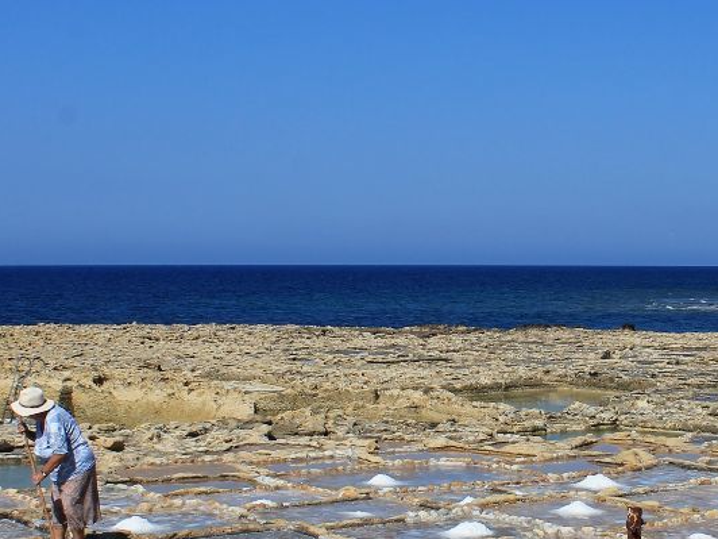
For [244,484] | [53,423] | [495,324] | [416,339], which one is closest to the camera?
[53,423]

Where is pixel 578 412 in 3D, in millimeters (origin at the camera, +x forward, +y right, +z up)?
(20591, 3638, -2380)

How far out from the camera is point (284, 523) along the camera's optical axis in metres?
10.8

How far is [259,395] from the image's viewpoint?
22.7 metres

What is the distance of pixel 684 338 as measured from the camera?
39857 mm

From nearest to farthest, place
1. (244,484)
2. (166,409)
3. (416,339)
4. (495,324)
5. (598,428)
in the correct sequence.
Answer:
(244,484)
(598,428)
(166,409)
(416,339)
(495,324)

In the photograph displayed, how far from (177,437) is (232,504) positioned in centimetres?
604

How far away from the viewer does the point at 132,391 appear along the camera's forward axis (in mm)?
24338

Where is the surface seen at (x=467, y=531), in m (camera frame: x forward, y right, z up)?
(10.13, 0.88, -2.13)

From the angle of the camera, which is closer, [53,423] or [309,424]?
[53,423]

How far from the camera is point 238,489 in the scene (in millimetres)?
12800

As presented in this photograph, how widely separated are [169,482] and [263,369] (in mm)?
14860

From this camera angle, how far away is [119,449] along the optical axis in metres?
16.3

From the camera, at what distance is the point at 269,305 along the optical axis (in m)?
80.3

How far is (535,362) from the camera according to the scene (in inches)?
1202

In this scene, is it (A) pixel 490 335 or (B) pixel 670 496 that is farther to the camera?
(A) pixel 490 335

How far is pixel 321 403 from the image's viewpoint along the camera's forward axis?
2179 centimetres

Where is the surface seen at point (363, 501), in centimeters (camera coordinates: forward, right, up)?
(1201, 5, -222)

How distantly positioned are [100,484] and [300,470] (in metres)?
2.22

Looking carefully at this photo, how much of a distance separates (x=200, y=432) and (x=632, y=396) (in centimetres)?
925

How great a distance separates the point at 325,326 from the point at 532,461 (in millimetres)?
34591

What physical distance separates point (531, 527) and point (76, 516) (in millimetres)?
3765

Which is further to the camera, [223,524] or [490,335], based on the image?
[490,335]
